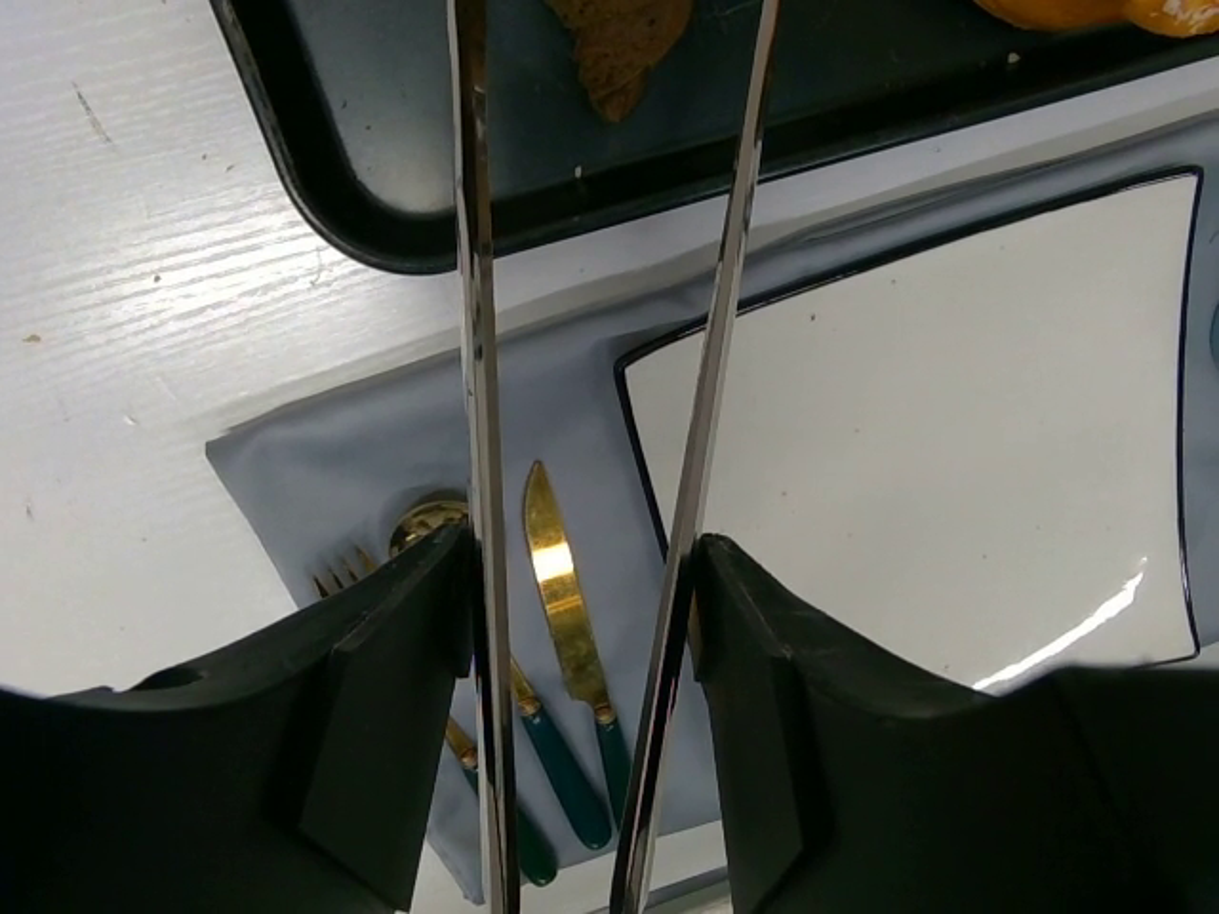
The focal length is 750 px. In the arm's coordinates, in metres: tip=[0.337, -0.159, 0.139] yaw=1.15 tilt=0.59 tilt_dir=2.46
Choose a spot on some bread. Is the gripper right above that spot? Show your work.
Bread: at (623, 37)
Where the gripper would land: (535, 408)
Gap right in the picture ~ 0.026 m
Gap up in the picture ~ 0.113 m
Picture right, in the arm's axes = (cos(yaw), sin(yaw)) = (cos(1.15), sin(1.15)) = (0.408, 0.913)
Picture up, in the arm's axes = (-sin(yaw), cos(yaw)) = (-0.913, 0.408)
Move = gap right * picture right + gap up * picture up = 0.026 * (0.408, 0.913) + 0.113 * (-0.913, 0.408) = (-0.093, 0.070) m
Target = tip + move = (0.337, -0.159) + (-0.093, 0.070) = (0.244, -0.089) m
Length of the move = sqrt((-0.093)**2 + 0.070**2) = 0.116 m
Lined up (within 0.02 m)? 0.116 >= 0.02, so no
